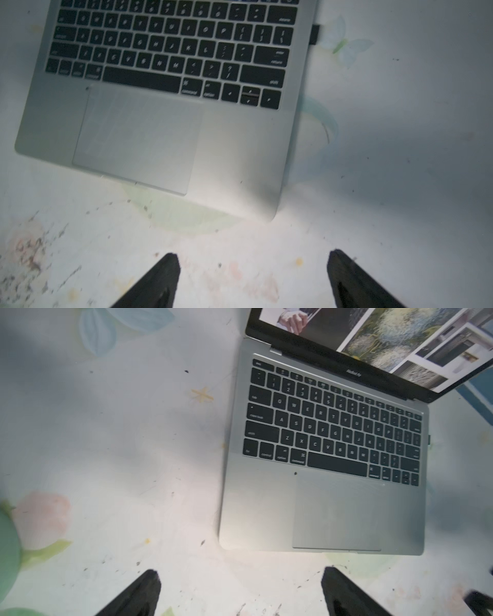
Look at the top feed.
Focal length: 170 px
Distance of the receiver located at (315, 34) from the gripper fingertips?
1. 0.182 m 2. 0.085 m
1
